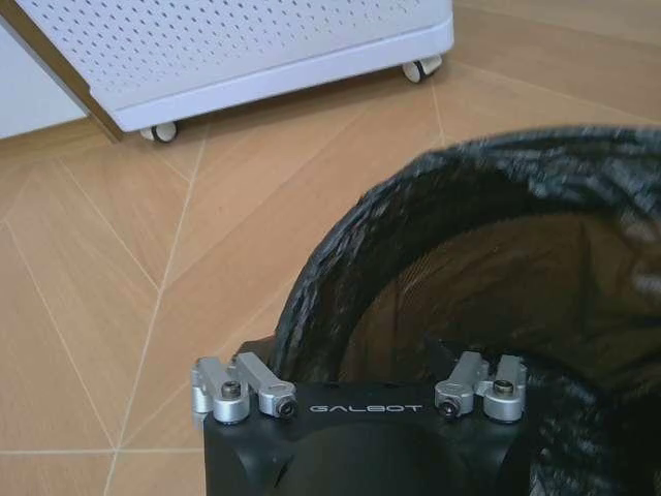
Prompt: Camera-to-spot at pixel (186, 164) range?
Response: 0.672 m

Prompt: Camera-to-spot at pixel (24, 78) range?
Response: 0.662 m

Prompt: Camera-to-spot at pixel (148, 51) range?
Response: 0.575 m

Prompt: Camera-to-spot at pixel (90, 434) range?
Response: 0.454 m

